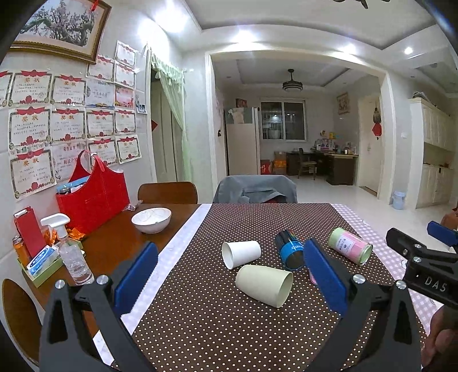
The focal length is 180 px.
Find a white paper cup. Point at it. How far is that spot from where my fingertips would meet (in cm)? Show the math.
Where the fingertips would meet: at (229, 237), depth ≈ 13.1 cm
White paper cup: at (240, 253), depth ≈ 42.0 cm
Ahead = object depth − fingertip depth = 42.0 − 13.1 = 28.9 cm
Right of the fingertips ≈ 2.7 cm
Down from the fingertips ≈ 11.8 cm
Distance = √(ahead² + right² + down²) = √(28.9² + 2.7² + 11.8²) = 31.3 cm
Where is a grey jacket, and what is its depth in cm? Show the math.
Location: (254, 192)
Edge pixels: (216, 189), (296, 189)
Apparent span = 296 − 216 = 80 px
Actual span ≈ 50.6 cm
Distance = focal length × actual span ÷ apparent span = 180 × 50.6 ÷ 80 = 113.8 cm
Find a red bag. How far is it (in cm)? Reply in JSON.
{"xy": [92, 197], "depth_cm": 64.0}
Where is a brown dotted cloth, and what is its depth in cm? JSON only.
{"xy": [217, 320], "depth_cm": 27.6}
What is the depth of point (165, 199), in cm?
107.6
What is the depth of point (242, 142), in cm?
394.7
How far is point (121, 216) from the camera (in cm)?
78.4
